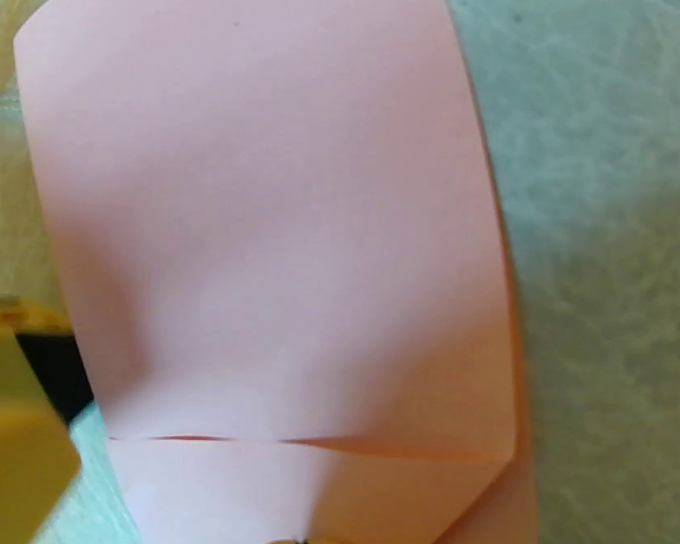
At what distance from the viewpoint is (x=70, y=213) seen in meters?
0.120

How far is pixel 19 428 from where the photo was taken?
0.076m

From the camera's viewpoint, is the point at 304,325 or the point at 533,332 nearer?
the point at 533,332

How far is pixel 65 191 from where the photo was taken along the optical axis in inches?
4.76

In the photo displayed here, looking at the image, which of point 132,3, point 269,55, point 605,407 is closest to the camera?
point 605,407

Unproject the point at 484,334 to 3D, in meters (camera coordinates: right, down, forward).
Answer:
(0.019, 0.008, 0.069)

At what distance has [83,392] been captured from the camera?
0.399ft

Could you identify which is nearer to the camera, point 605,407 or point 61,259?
point 605,407

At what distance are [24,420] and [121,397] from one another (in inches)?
1.56

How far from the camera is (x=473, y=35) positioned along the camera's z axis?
0.213ft

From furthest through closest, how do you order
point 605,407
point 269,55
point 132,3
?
1. point 132,3
2. point 269,55
3. point 605,407

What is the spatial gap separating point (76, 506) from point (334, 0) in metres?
0.178

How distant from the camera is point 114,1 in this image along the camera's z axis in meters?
0.109

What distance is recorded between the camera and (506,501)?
0.068 m

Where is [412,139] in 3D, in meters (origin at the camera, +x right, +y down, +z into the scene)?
(0.010, -0.018, 0.073)

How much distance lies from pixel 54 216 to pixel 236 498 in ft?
0.269

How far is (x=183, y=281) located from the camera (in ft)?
0.333

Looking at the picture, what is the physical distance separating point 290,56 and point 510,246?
0.150 feet

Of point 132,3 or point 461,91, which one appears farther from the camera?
point 132,3

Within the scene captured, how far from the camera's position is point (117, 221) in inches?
4.36

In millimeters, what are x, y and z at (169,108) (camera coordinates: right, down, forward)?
(-32, -32, 99)

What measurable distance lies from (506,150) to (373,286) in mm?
27

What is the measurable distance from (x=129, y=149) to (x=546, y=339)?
0.088 metres
